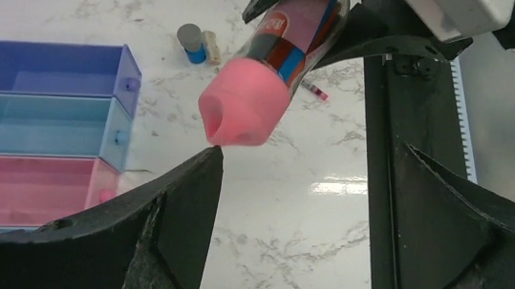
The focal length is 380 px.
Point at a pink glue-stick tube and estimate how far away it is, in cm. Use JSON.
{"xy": [245, 101], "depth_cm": 18.3}
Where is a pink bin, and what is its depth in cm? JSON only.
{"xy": [43, 190], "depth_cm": 46.1}
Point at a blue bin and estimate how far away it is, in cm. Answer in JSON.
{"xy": [39, 125], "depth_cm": 49.2}
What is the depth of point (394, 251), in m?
0.500
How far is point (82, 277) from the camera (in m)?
0.060
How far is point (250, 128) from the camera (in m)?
0.186
